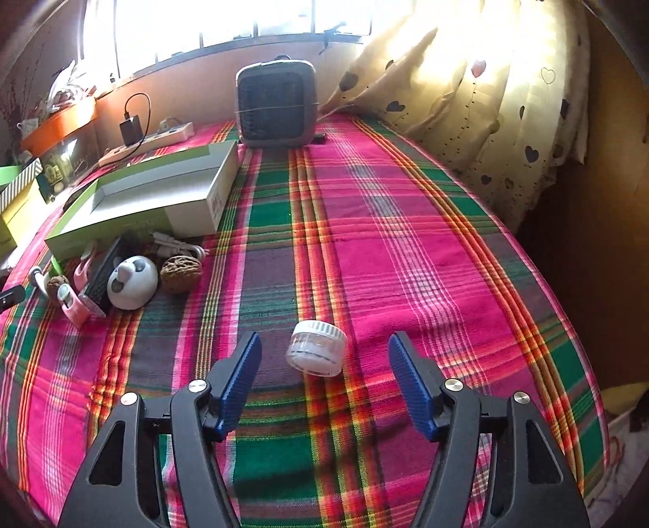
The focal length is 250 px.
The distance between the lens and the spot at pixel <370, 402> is 0.109 m.
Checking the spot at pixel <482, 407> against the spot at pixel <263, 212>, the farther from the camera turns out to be the spot at pixel <263, 212>.
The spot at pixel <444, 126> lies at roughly 0.521 m from the camera.
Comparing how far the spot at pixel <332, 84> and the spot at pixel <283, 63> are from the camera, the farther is the spot at pixel <332, 84>.
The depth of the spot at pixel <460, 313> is 0.141 m.
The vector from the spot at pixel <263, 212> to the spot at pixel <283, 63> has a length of 0.219 m.
